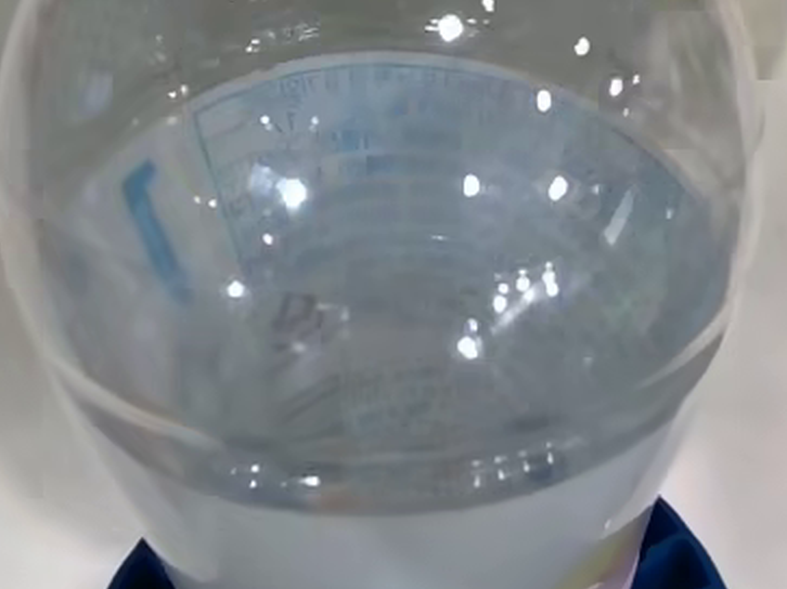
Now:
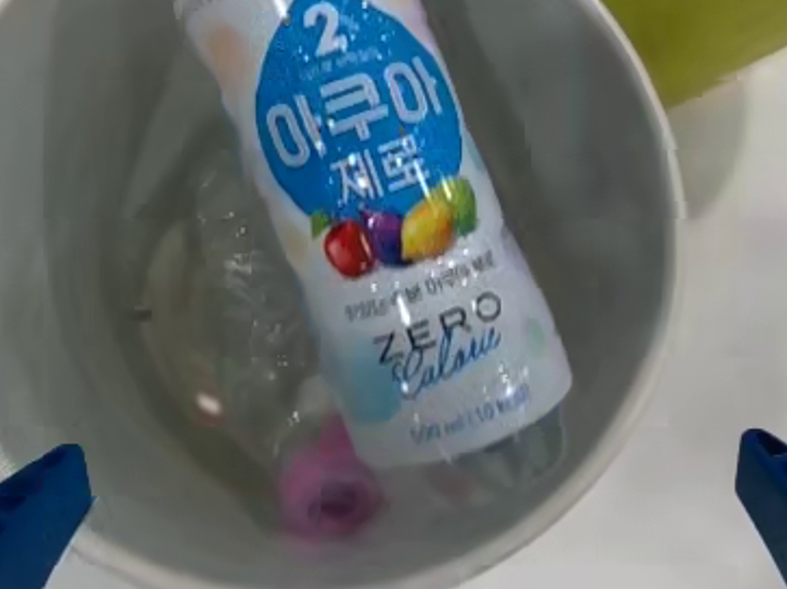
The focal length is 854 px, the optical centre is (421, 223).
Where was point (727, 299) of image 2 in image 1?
[770, 184]
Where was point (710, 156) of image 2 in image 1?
[755, 39]
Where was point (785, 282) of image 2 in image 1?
out of view
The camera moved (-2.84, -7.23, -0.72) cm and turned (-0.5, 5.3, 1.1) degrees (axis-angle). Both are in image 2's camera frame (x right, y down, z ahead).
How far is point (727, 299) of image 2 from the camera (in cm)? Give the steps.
In image 1: (770, 184)
Lens distortion: small
Without the rotation = (770, 184) rotated by (0.5, -5.3, -1.1) degrees = (680, 172)
Shift in y = 172 − 299 = -127 px
Pixels from centre = 172 − 223 = -51 px
Depth = (focal length × move down − pixels from centre × move ahead) / shift = (854 × (-7.23) − (-51) × (-0.72)) / (-127) = (-6174.42 − 36.72) / (-127) = -6211.14 / (-127) = 48.9 cm
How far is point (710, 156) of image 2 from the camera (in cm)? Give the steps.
In image 1: (755, 39)
Lens distortion: small
Without the rotation = (755, 39) rotated by (0.5, -5.3, -1.1) degrees = (664, 32)
Shift in y = 32 − 156 = -124 px
Pixels from centre = 32 − 223 = -191 px
Depth = (focal length × move down − pixels from centre × move ahead) / shift = (854 × (-7.23) − (-191) × (-0.72)) / (-124) = (-6174.42 − 137.52) / (-124) = -6311.94 / (-124) = 50.9 cm
